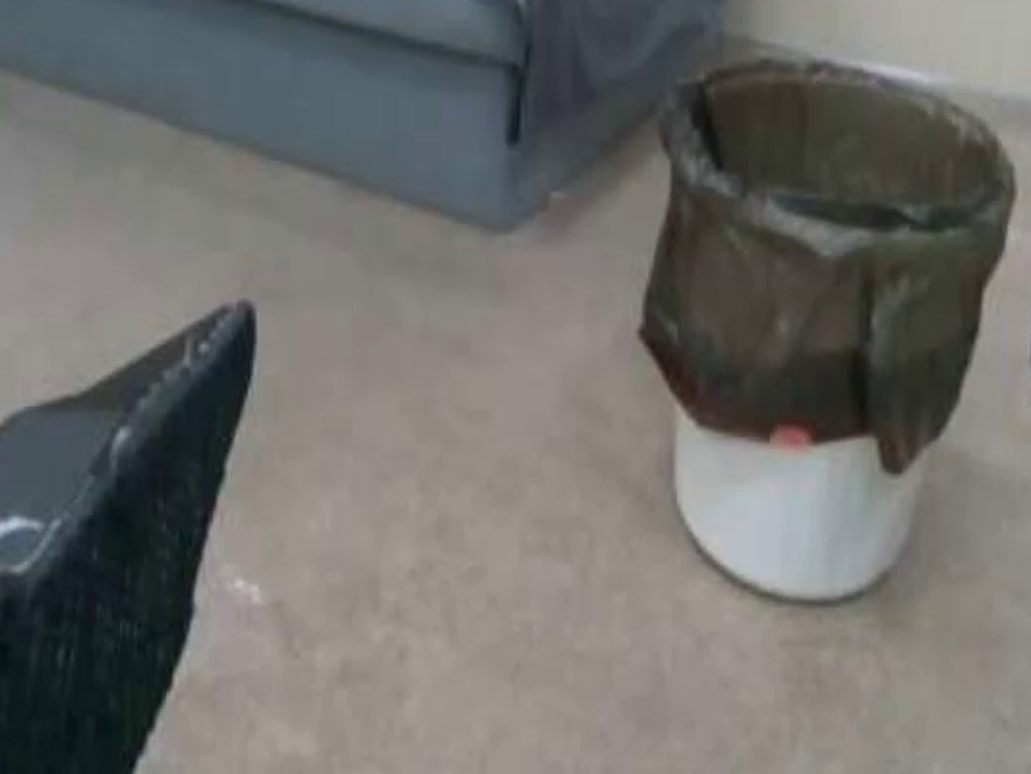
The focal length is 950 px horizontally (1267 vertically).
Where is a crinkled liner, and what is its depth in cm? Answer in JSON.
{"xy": [850, 316], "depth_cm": 61.2}
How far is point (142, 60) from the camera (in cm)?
132.6
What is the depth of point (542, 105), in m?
1.07
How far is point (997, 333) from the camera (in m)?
1.01
